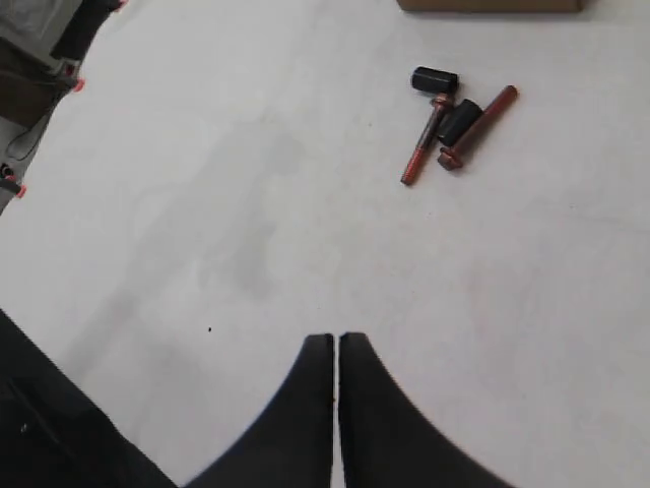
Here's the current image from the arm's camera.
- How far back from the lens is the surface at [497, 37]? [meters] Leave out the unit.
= 0.381
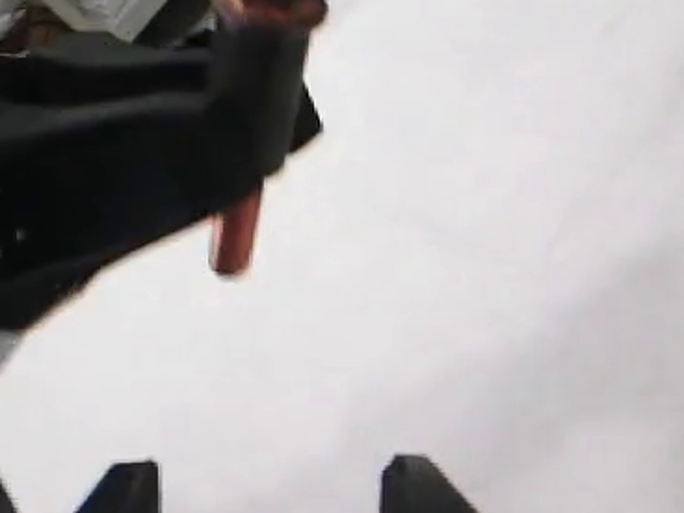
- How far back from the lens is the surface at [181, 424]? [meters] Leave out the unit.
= 0.582
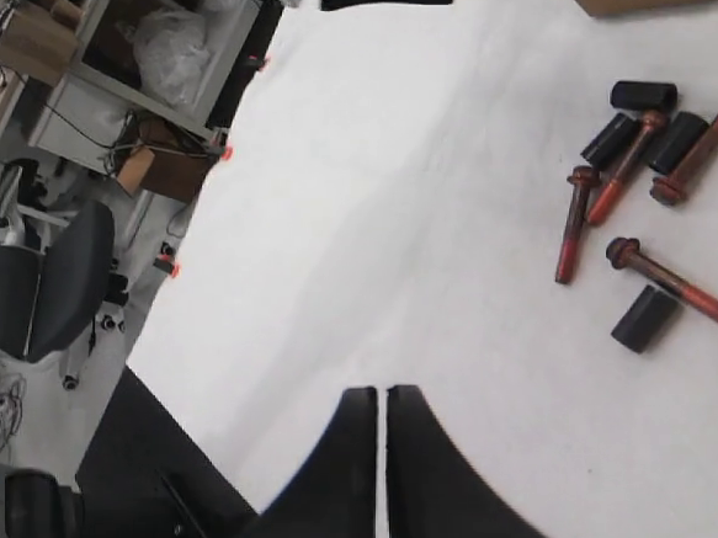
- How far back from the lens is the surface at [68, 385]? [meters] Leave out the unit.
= 2.983
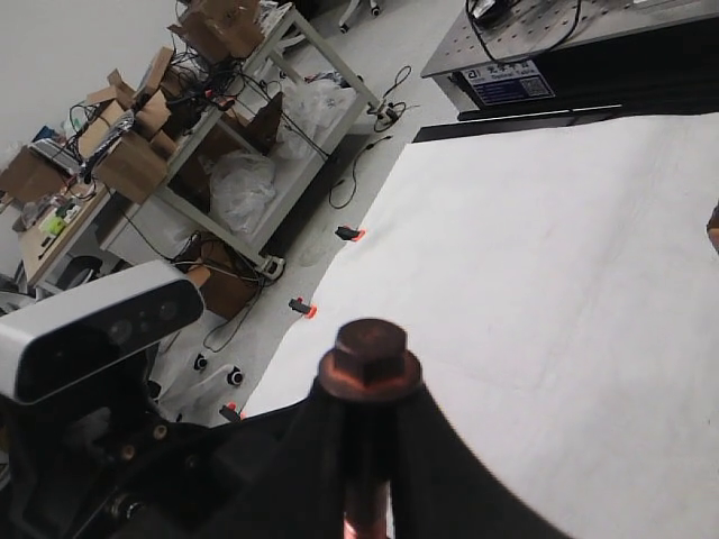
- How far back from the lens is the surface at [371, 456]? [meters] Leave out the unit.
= 0.103
